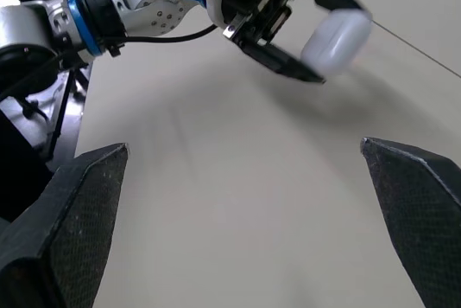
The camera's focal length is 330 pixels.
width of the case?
It measures about 3.6 cm.
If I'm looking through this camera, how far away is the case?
23.2 cm.
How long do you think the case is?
Maybe 5.3 cm.
